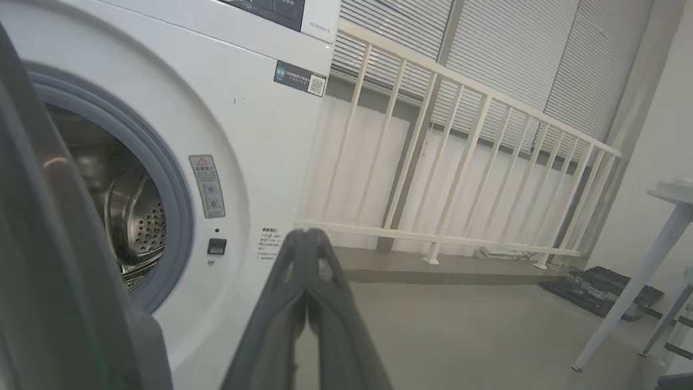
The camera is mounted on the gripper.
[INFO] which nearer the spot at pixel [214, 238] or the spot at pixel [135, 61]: spot at pixel [135, 61]
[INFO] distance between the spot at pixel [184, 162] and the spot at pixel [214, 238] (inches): 3.4
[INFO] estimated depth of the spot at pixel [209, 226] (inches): 13.3
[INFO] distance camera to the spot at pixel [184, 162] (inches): 12.2
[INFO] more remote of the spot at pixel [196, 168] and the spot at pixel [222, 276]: spot at pixel [222, 276]
